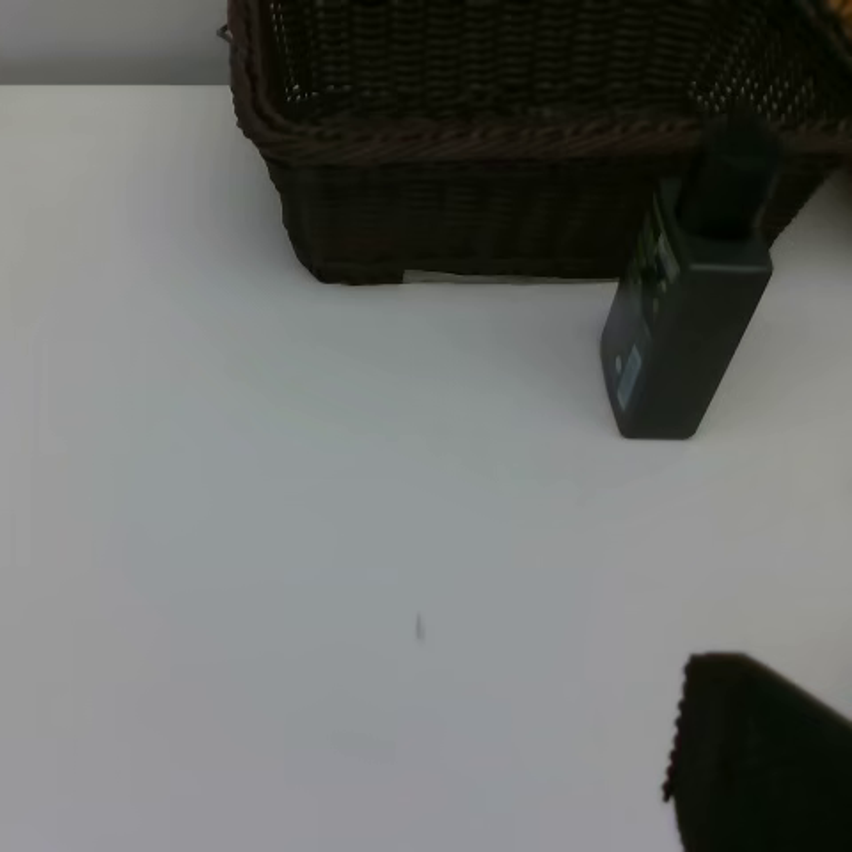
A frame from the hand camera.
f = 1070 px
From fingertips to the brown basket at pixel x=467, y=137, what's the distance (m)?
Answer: 0.373m
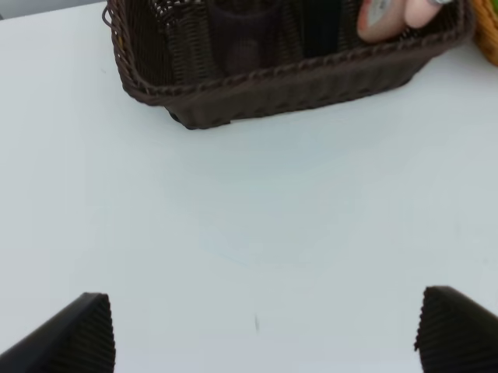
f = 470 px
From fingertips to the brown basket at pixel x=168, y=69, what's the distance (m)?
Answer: 0.396m
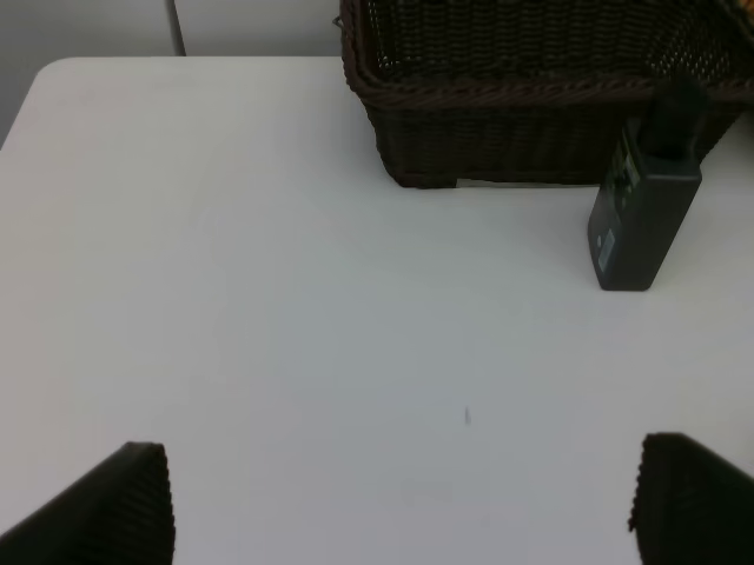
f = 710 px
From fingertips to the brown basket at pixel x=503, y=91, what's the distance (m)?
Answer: 0.373m
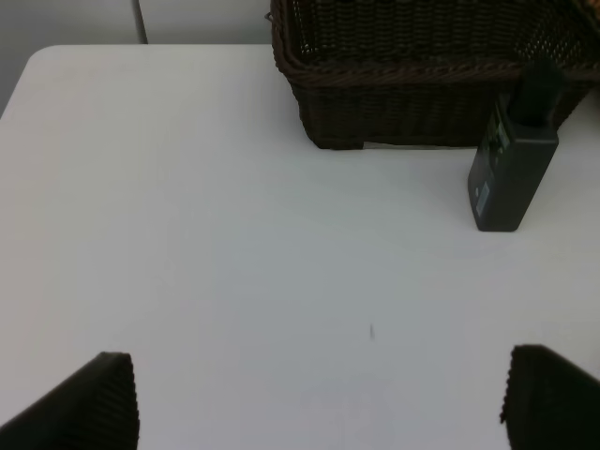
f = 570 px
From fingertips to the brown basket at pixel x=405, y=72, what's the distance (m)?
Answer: 0.373m
